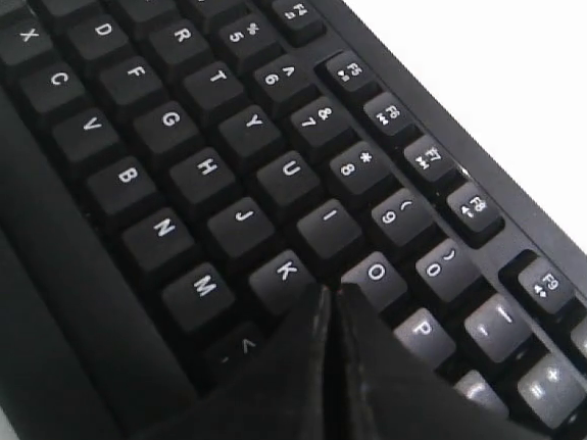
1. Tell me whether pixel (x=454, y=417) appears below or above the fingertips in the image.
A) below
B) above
A
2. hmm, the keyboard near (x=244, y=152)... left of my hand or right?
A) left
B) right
A
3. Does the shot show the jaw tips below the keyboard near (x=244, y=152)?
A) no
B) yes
B
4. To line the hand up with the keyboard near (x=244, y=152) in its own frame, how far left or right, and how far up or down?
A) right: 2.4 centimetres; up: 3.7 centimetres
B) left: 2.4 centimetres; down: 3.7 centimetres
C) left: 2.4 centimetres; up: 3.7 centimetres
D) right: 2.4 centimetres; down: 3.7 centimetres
C
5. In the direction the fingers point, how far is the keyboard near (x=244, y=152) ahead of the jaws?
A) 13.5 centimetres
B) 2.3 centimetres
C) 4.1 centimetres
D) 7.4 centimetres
C
